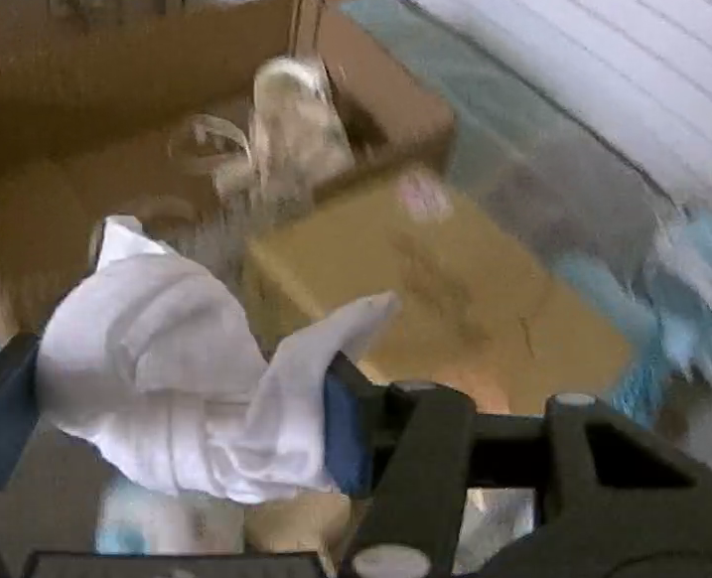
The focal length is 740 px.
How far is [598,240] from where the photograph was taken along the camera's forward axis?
38.5 centimetres

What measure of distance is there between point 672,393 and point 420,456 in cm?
28.8

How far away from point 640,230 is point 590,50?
132 millimetres

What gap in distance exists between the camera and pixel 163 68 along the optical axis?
0.364 metres

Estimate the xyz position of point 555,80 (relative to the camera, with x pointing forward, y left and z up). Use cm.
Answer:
(48.8, -14.3, 13.7)

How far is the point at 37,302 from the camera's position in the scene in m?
0.239

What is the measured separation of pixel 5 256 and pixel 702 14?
39.7cm

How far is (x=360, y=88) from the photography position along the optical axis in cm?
38.5

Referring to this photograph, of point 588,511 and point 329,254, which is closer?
point 588,511

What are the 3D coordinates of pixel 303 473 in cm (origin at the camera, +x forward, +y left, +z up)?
(12.7, 0.8, -3.2)

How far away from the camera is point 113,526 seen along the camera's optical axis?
7.97 inches

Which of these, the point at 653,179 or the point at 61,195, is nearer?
the point at 61,195

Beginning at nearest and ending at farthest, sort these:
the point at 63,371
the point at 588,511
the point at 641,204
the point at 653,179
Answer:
the point at 588,511
the point at 63,371
the point at 641,204
the point at 653,179

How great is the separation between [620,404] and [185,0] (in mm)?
894

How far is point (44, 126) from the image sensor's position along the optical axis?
0.339 m

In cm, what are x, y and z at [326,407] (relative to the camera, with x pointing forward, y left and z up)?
(12.4, 0.5, -2.0)

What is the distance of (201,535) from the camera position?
208mm

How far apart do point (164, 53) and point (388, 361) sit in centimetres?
21.2

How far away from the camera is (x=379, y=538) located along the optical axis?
0.230ft

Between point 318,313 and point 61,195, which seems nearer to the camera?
point 318,313

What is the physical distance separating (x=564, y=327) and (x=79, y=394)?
19.7 centimetres

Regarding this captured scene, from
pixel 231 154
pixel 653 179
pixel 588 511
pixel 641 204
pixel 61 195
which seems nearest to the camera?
pixel 588 511

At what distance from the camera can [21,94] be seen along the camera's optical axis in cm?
31.9
